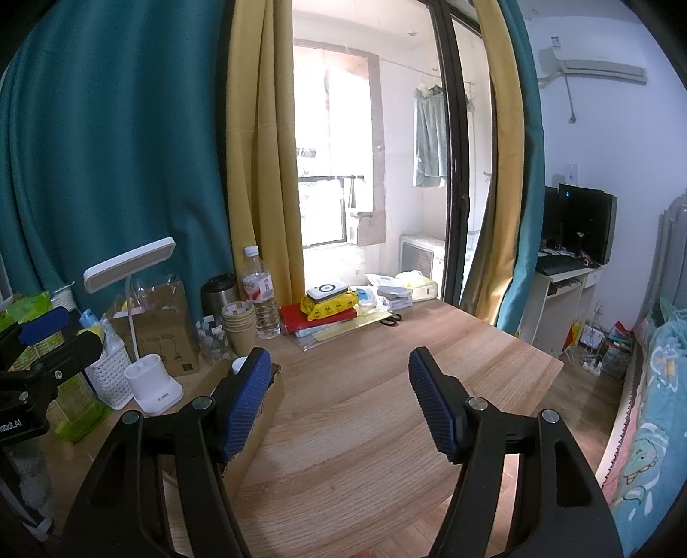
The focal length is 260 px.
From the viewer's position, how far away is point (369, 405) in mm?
418

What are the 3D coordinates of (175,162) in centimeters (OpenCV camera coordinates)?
(-35.0, -25.2, 44.5)

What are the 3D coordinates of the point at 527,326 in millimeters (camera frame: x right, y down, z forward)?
(903, 216, 1027)

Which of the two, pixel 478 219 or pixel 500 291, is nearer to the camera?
pixel 500 291

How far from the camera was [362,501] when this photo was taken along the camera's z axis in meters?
0.25

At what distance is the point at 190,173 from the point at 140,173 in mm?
138

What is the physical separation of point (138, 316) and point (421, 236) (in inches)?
85.51

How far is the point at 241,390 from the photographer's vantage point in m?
0.08

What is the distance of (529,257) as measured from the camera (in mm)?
873

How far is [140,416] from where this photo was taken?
6.0 cm

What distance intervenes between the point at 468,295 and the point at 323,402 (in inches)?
39.63

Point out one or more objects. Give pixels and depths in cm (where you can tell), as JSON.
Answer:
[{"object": "box", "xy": [258, 426]}, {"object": "bed", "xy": [653, 386]}, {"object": "white desk lamp", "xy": [146, 378], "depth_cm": 38.5}, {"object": "brown carton", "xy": [163, 326], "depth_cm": 43.7}, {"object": "steel flask", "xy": [219, 294], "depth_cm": 54.5}, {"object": "water bottle", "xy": [262, 296]}]

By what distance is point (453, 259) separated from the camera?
1.19m

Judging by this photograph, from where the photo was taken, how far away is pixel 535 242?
2.797ft

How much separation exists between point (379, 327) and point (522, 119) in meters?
1.05

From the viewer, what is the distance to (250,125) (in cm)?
51.4

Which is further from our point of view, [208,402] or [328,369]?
[328,369]

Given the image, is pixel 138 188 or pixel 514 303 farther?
pixel 514 303
